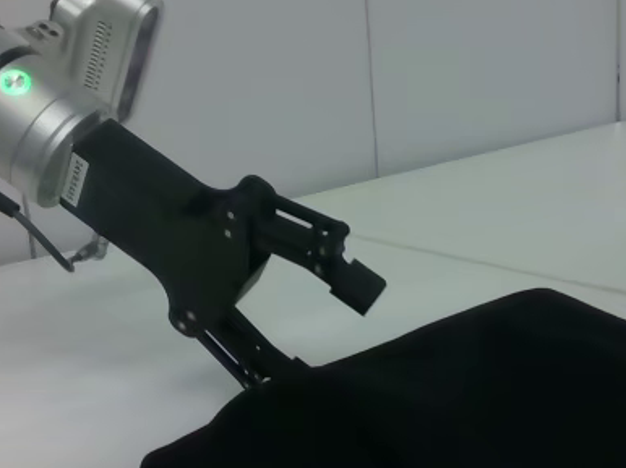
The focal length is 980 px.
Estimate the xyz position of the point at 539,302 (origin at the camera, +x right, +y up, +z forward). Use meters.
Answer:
(0.131, -0.039, 0.570)

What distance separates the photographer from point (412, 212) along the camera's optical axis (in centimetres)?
87.4

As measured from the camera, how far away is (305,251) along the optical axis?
43.7 cm

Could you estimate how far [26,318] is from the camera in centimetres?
66.1

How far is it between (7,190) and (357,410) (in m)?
0.467

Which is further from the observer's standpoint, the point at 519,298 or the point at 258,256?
the point at 519,298

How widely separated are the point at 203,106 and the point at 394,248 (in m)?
0.268

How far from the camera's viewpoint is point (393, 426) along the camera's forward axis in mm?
434

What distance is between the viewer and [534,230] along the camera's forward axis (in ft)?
2.529

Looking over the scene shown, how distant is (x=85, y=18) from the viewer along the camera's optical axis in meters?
0.513

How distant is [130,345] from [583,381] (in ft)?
0.870

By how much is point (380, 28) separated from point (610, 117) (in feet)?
1.309

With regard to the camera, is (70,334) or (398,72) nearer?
(70,334)

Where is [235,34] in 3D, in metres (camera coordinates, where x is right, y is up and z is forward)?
(-0.073, 0.189, 0.930)

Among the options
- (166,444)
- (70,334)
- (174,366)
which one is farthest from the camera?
(70,334)

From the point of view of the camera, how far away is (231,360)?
1.580 ft

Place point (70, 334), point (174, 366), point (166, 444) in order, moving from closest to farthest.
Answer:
point (166, 444)
point (174, 366)
point (70, 334)

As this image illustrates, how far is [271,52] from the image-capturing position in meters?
0.958

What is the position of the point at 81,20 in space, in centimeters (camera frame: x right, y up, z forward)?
(-12.0, 11.2, 51.3)

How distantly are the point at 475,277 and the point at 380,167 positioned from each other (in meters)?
0.426

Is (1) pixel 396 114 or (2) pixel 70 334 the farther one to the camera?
(1) pixel 396 114

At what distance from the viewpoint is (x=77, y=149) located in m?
0.460

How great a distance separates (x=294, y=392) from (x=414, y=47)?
669mm
